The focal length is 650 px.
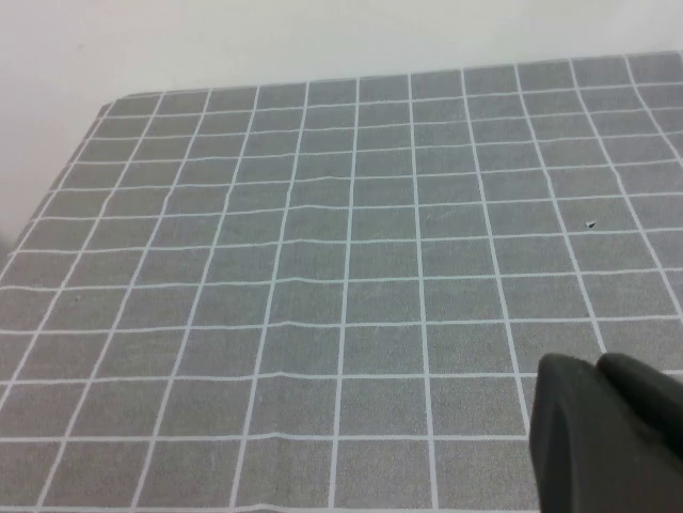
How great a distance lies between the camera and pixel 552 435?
4.11 inches

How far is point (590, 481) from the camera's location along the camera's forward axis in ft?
0.251

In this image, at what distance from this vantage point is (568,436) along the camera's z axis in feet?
0.305

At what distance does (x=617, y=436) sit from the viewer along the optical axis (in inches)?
3.42

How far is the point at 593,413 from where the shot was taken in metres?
0.093

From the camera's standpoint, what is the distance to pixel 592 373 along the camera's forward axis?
0.107 metres

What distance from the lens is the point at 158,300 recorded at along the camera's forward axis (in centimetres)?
44.8

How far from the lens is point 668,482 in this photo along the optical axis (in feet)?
0.249

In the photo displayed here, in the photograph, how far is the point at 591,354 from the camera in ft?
1.162
